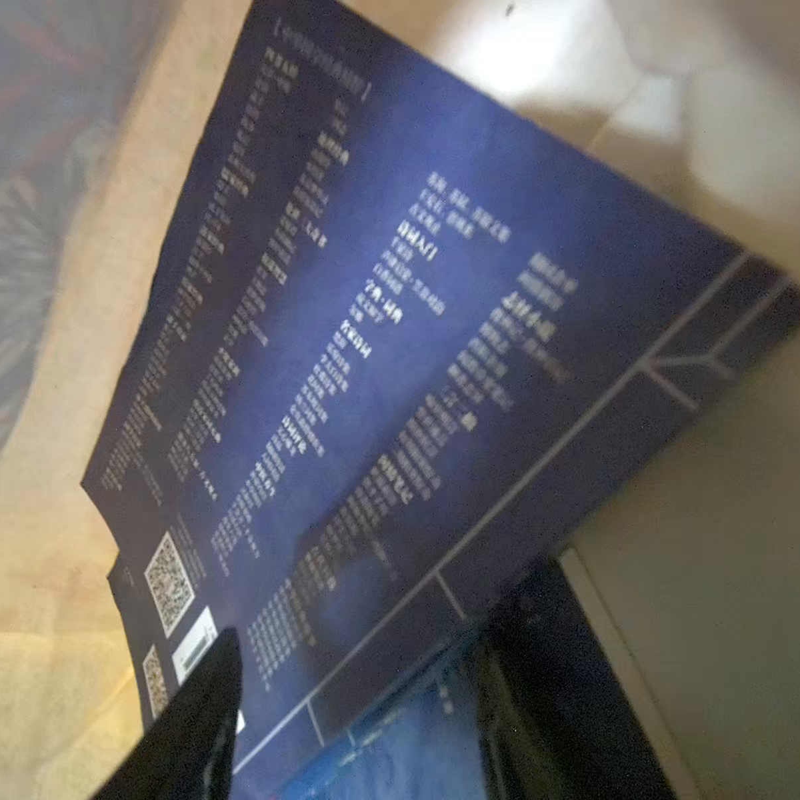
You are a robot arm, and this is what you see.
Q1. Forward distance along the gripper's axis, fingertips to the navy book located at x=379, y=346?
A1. approx. 3.2 centimetres

